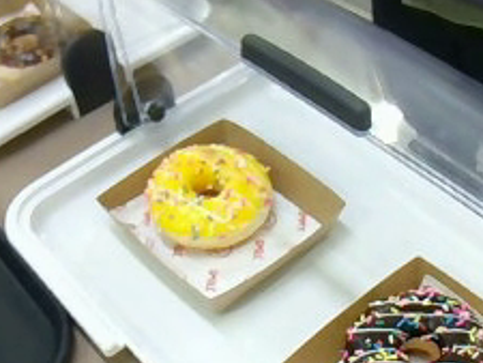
To close the gap between the yellow donut at [211, 192] and the sprinkled donut at [421, 323] by moving only the sprinkled donut at [421, 323], which way should the arm slide it in the image, right or left?

left

A sideways reach starts at the sprinkled donut at [421, 323] and ends at the yellow donut at [211, 192]. Which image direction is that, left or right?

left

Viewing this photo on a small screen that starts at the top and scrolls down, which of the yellow donut at [211, 192] or the sprinkled donut at [421, 323] comes into view first?

the yellow donut

